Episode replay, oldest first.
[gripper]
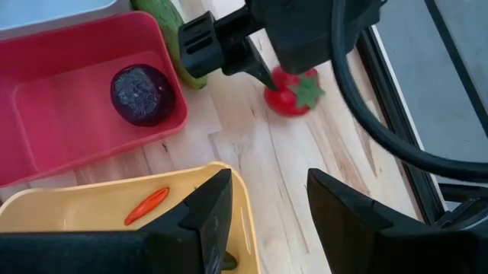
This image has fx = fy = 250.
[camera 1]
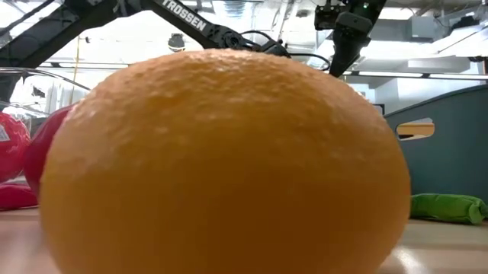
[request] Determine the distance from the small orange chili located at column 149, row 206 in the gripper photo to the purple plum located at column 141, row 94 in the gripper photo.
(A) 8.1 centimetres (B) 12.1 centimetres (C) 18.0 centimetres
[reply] (B)
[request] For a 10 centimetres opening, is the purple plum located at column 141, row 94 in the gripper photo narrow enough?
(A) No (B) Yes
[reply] (B)
